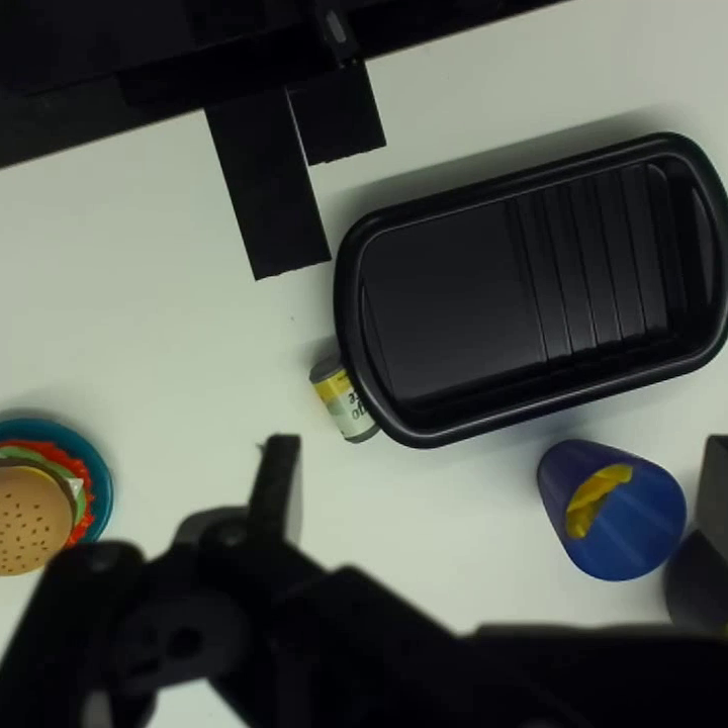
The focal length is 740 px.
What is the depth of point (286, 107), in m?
0.453
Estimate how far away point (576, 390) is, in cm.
47.7
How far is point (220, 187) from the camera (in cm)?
46.0
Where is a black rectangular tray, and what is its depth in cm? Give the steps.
Pixel: (453, 302)
Edge pixels: (505, 175), (569, 407)
Apparent size = √((569 - 505)² + (407 - 175)²) = 241 px
Physical size ≈ 15.2 cm
Distance from the camera = focal length × physical size / apparent size = 740 × 15.2 / 241 = 46.7 cm
